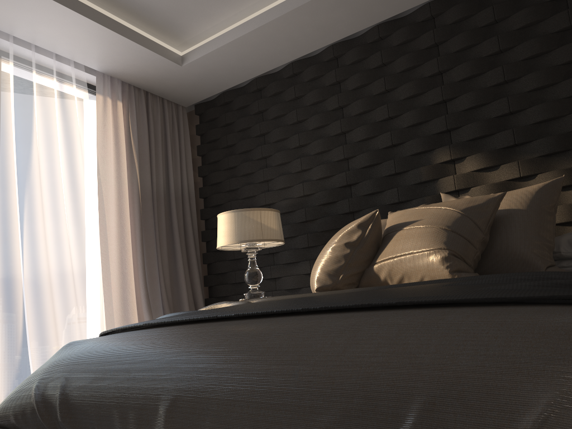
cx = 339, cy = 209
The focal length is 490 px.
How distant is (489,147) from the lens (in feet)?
9.90

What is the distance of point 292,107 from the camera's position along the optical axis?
3949 mm

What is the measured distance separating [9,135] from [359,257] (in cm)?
244

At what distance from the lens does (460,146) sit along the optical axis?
310 cm

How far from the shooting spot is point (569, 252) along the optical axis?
89.9 inches

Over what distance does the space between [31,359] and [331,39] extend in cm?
293

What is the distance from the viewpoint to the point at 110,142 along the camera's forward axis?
3.79 m

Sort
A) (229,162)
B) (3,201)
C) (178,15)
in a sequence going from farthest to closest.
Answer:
(229,162) > (178,15) > (3,201)

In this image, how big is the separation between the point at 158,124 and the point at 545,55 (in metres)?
3.14

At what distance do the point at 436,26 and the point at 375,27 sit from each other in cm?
46

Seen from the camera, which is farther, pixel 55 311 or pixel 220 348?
pixel 55 311

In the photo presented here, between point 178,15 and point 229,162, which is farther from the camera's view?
point 229,162

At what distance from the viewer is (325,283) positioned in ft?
7.16

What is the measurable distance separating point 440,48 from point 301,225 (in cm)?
162

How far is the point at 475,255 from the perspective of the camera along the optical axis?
2.06 meters

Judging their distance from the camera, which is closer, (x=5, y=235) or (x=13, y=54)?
(x=5, y=235)

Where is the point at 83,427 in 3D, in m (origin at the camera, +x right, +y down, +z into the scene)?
(-0.70, 0.59, 1.33)

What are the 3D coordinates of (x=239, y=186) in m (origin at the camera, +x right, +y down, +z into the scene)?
(-0.86, -0.20, 4.20)

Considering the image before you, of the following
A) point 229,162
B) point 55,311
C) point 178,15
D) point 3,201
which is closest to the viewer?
point 3,201

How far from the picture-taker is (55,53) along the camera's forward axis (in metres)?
3.57

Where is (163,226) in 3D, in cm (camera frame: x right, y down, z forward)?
(-148, 14, 412)

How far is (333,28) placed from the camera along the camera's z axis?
11.6 feet

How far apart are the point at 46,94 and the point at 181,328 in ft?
9.05
